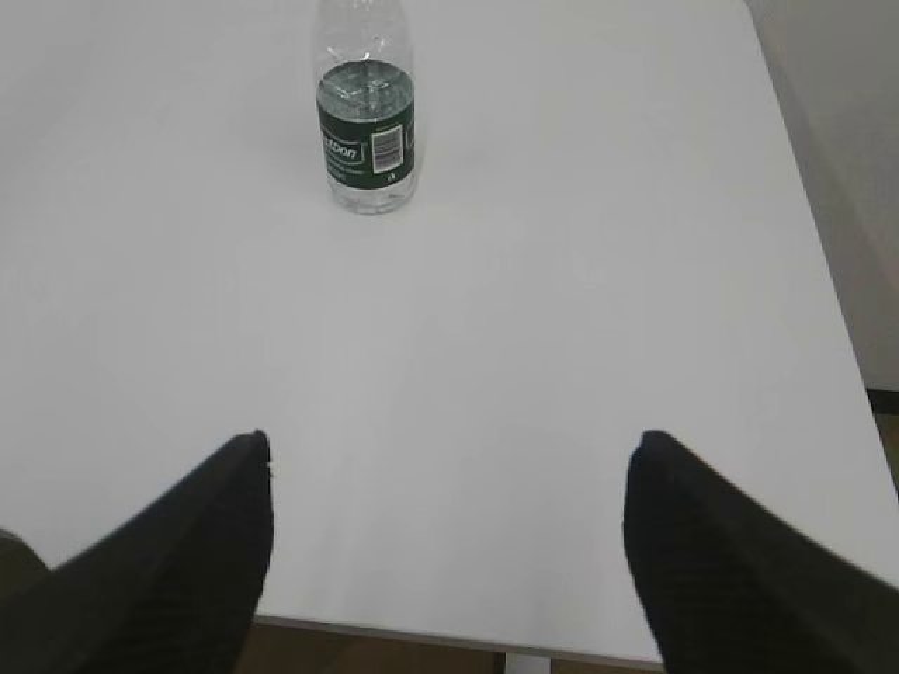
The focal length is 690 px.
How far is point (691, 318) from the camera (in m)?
0.43
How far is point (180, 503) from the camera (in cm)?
9.1
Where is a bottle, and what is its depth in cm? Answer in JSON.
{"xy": [360, 41], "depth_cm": 38.4}
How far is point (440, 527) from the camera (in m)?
0.35
